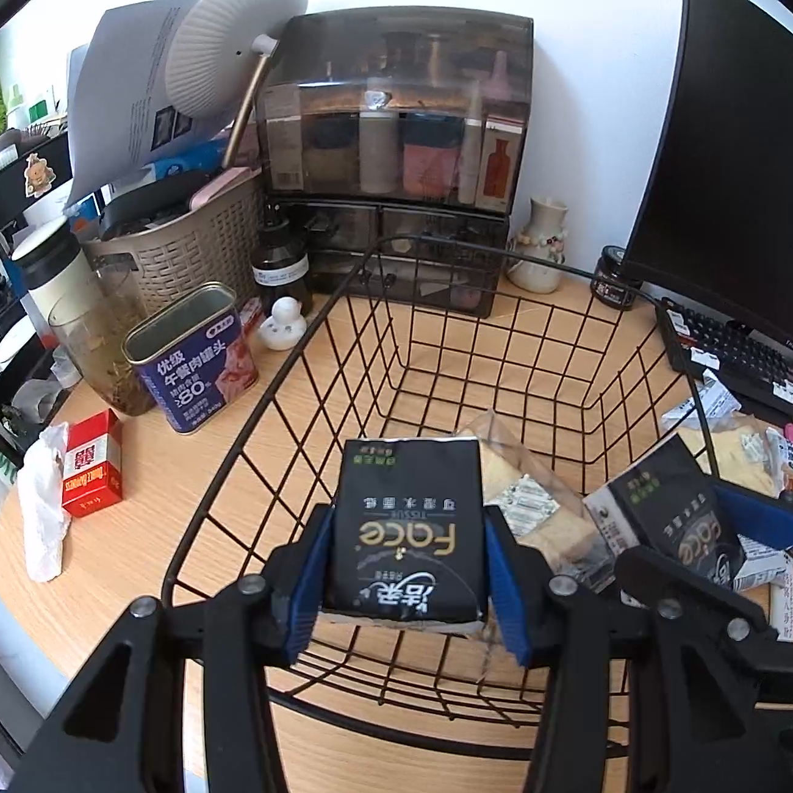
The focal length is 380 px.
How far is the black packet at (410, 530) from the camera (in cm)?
11.1
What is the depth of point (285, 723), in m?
0.155
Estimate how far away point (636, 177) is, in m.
0.317
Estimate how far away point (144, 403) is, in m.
0.280
